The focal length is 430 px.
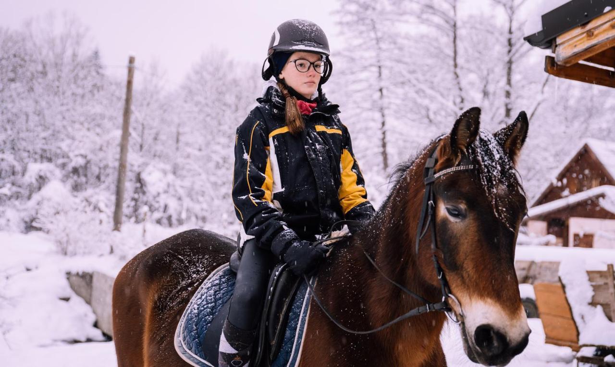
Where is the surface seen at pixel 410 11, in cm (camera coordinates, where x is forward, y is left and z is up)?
(1612, -387, 647)

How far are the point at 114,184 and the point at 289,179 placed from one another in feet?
84.3

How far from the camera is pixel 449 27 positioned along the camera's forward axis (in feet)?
51.8

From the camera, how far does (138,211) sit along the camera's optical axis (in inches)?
1001

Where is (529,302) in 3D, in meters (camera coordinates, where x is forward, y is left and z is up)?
(8.47, -4.40, -2.35)

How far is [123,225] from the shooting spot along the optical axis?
13.4m

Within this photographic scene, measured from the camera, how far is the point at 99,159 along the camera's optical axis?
81.3ft

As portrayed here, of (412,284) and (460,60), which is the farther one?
(460,60)

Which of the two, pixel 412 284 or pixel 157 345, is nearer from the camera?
pixel 412 284

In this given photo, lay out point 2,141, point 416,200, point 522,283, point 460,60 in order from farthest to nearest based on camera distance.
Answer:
1. point 2,141
2. point 460,60
3. point 522,283
4. point 416,200

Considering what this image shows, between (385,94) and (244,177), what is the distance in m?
16.3

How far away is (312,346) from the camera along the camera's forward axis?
1.95 metres

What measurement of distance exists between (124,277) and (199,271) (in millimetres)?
785

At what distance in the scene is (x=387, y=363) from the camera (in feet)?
6.09

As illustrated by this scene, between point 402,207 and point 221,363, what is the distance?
3.91 ft

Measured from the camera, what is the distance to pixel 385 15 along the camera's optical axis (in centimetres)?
1653

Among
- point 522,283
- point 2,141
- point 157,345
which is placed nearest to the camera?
point 157,345

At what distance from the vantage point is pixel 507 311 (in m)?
1.41

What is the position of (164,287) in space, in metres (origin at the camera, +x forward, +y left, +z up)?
(3.01, 1.01, -0.73)

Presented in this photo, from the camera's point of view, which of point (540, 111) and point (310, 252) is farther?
point (540, 111)

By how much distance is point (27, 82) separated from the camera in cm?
2411

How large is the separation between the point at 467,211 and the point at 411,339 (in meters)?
0.65

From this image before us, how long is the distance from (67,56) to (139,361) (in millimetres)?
27582
